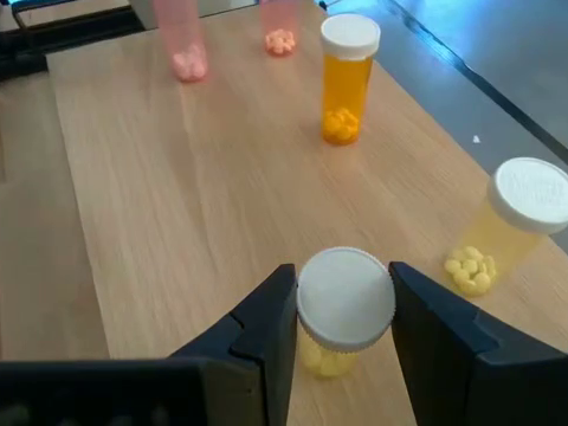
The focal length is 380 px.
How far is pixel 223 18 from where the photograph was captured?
0.288 m

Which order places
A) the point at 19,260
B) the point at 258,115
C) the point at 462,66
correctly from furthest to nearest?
the point at 462,66 → the point at 19,260 → the point at 258,115

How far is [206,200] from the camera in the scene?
19.4cm

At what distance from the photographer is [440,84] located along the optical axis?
1787 millimetres

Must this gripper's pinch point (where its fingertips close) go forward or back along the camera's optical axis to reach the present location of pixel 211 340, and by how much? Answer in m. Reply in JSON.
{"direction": "back", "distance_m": 0.043}

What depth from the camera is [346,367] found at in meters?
0.145

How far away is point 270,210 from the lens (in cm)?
19.0

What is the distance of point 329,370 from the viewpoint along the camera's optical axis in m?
0.143

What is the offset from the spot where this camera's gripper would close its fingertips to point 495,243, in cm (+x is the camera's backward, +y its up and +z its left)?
(-2.3, 0.8, -5.7)

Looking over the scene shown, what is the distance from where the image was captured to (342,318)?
9.3cm

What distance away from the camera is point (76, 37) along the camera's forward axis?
0.517 m

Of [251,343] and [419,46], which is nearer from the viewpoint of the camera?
[251,343]

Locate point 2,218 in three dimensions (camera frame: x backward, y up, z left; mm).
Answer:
(-369, -5, 259)

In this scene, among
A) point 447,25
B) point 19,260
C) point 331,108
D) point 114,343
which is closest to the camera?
point 114,343

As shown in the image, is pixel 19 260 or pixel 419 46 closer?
pixel 19 260

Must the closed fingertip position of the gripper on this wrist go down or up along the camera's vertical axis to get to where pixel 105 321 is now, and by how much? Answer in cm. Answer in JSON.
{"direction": "down", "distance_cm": 2.5}

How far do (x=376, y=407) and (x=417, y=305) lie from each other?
3.12 inches

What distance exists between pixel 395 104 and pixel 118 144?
16.3cm

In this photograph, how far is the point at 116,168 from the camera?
0.680 ft

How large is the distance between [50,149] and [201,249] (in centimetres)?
32.9

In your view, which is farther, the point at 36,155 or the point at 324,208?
the point at 36,155

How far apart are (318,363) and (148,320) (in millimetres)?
71

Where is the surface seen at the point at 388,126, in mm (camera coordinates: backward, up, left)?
(-221, 51, -62)

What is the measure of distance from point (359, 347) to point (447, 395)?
27 mm

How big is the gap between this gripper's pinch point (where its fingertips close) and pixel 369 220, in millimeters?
81

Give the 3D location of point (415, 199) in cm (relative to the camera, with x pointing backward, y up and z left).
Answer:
(-19.1, 0.7, -6.7)

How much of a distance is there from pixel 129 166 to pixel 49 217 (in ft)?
0.699
